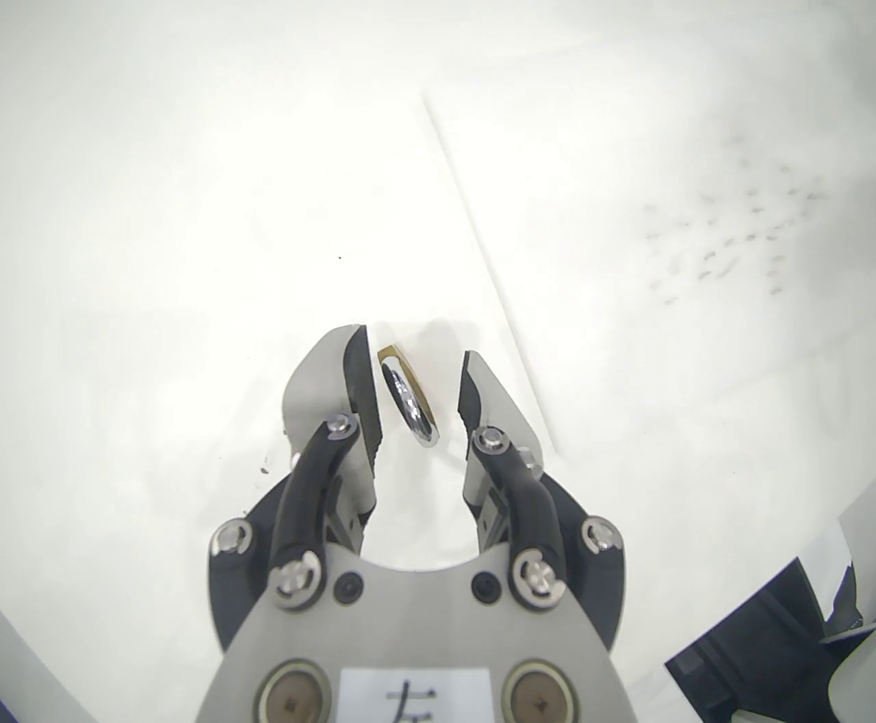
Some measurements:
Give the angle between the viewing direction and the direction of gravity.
Approx. 7 degrees.
